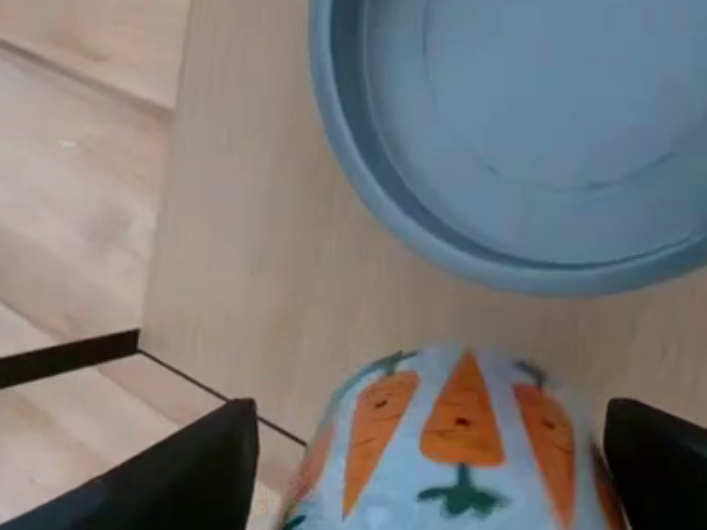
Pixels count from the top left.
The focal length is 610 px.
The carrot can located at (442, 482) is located 0.04m from the end effector's fingertips.
